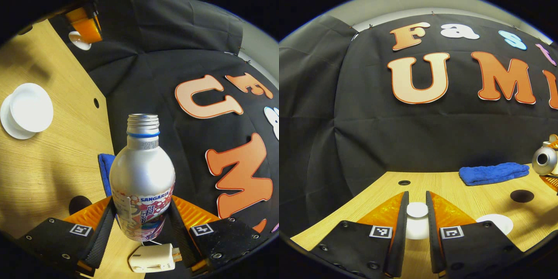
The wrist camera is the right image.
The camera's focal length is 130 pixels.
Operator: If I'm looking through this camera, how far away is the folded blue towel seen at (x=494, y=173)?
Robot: 18.8 inches.
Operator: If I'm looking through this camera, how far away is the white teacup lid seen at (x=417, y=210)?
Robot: 3.8 inches.
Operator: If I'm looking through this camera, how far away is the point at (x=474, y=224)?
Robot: 2.4 inches.
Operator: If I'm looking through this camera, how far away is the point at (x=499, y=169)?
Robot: 19.4 inches.
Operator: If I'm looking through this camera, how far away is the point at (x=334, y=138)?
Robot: 21.7 inches.
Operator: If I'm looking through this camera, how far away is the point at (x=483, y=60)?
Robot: 17.9 inches.
